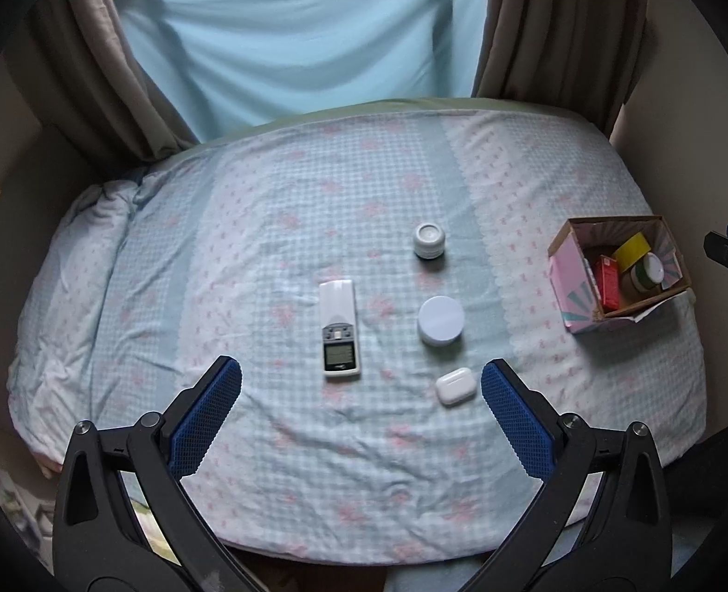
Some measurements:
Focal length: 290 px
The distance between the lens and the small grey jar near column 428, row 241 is 17.7 inches.
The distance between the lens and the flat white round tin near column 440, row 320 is 15.8 inches.
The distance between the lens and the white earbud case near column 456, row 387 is 15.1 inches.
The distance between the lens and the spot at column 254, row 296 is 19.4 inches.
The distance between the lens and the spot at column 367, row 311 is 18.1 inches.
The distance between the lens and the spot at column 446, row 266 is 18.7 inches.
